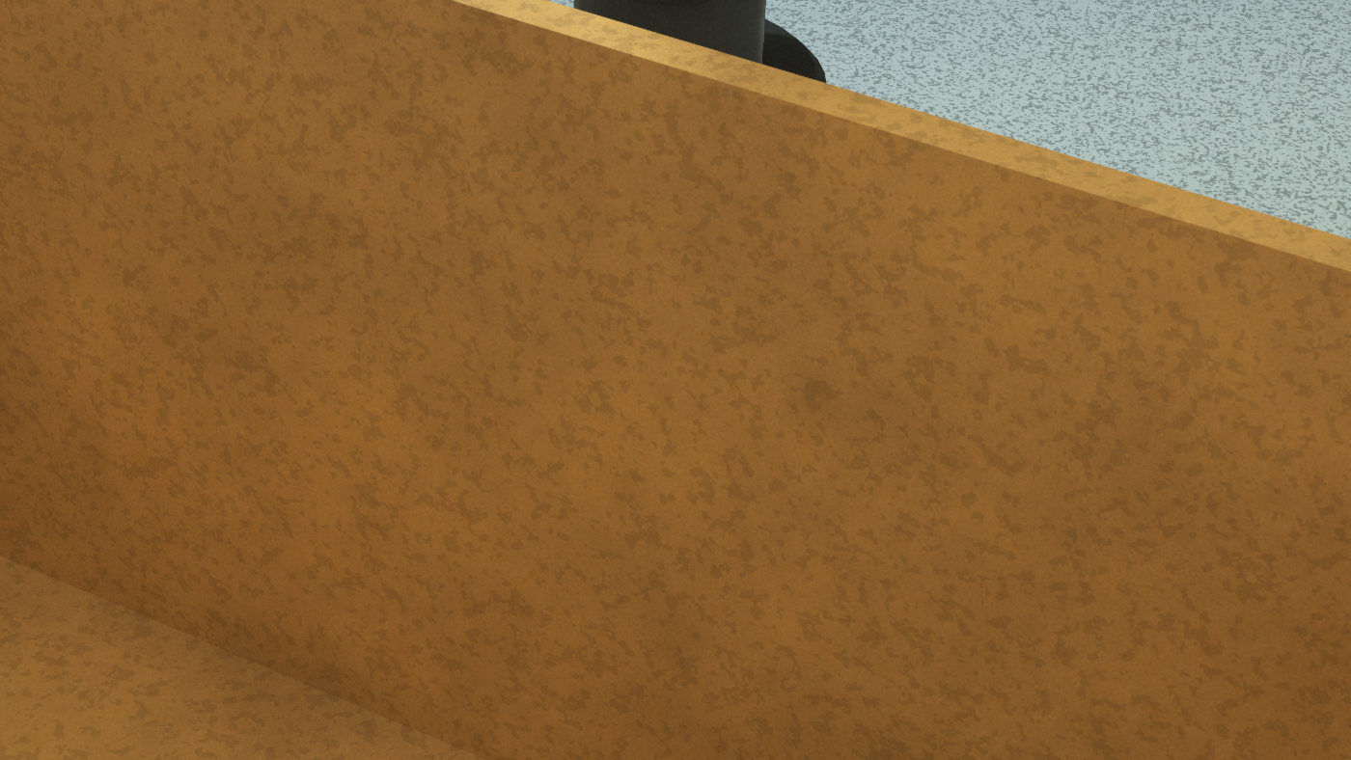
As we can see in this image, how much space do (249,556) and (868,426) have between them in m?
0.20

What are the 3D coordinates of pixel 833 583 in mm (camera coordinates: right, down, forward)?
(36, 46, 636)

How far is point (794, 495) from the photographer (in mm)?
628

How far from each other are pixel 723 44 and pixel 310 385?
292 mm

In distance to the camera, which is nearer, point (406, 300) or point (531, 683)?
point (406, 300)

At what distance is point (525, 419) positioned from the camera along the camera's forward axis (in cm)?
65.8

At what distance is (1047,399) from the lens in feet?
1.90

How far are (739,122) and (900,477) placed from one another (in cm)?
8.7

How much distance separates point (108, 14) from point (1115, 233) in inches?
9.91

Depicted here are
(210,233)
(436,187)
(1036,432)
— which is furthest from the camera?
(210,233)

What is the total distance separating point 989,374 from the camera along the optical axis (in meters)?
0.58

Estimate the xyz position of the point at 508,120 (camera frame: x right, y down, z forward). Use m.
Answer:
(-0.037, -0.057, 0.615)

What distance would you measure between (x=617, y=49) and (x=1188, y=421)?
142 millimetres

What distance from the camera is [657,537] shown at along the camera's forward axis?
0.66m

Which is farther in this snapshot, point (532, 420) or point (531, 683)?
point (531, 683)

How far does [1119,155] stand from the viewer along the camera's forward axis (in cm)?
100.4

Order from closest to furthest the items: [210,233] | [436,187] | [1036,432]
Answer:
[1036,432]
[436,187]
[210,233]

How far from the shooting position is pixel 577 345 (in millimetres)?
638

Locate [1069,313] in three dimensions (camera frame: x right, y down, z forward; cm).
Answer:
(8.0, -1.3, 56.7)

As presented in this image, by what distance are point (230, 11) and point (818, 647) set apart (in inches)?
7.84

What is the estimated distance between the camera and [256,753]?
0.72 m

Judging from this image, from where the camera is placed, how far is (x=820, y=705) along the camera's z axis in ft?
2.15
